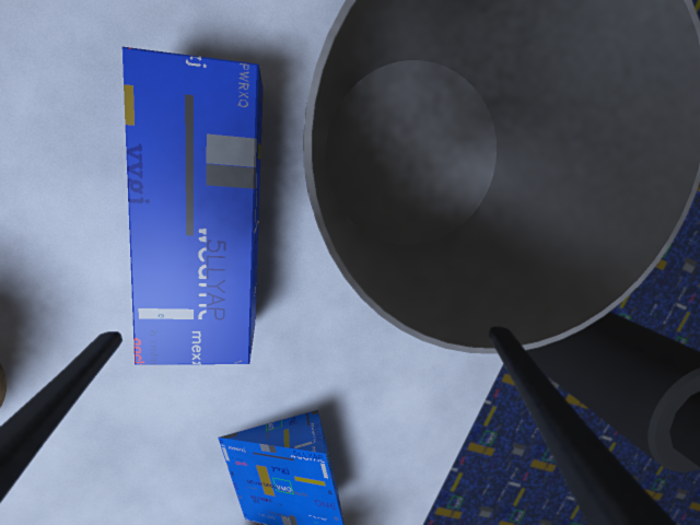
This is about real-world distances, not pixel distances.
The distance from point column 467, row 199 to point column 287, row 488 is 8.0in.
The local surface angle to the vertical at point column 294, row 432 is 0°.
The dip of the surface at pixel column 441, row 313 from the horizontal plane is 84°.
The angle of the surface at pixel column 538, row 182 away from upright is 11°.
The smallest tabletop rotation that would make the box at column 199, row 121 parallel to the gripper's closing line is 85°.
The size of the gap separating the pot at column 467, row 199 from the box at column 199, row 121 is 0.9in.
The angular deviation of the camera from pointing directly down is 17°.
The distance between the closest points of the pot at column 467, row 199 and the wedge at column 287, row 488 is 4.2in.
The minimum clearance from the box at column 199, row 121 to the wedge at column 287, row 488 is 2.7in.
